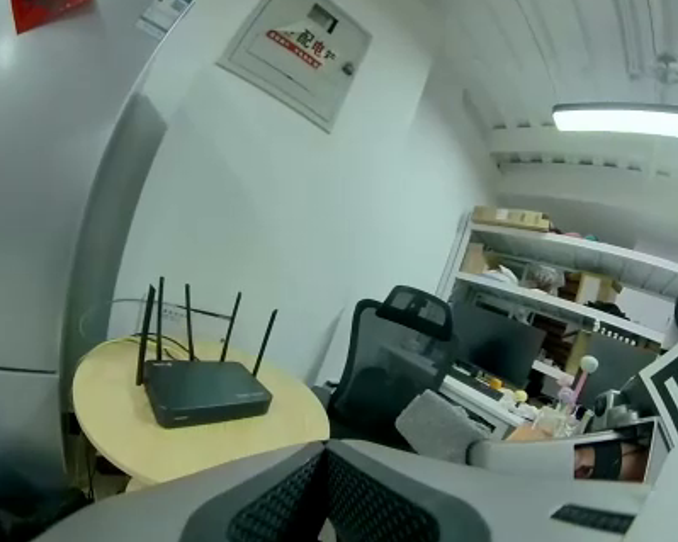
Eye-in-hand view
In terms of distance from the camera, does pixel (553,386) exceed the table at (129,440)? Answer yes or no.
Yes
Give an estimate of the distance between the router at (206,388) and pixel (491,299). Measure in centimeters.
~265.3 centimeters
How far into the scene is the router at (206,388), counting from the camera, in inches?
Maybe 17.6 inches.
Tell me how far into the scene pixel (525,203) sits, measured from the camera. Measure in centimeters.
That's 256.4 centimeters.
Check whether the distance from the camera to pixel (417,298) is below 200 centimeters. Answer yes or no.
Yes
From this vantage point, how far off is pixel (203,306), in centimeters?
Pixel (203,306) sits about 81.9 centimeters away.
